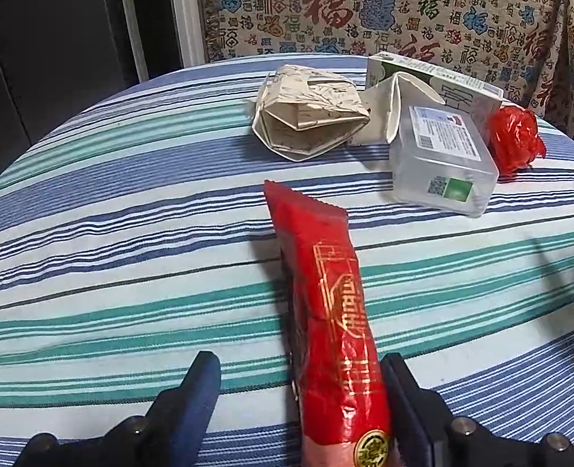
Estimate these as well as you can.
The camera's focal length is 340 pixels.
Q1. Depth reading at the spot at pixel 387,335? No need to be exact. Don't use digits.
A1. Twelve centimetres.

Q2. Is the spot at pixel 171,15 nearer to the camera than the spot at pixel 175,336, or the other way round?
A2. The spot at pixel 175,336.

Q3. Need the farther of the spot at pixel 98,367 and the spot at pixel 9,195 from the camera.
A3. The spot at pixel 9,195.

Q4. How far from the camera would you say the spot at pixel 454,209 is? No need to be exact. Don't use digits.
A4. Seventeen centimetres.

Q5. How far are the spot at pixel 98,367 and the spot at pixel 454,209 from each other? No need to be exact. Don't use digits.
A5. Nineteen centimetres.

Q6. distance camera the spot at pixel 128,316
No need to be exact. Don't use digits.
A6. Thirteen centimetres.

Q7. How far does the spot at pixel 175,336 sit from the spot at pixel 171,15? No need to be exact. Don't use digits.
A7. Seventy-two centimetres.

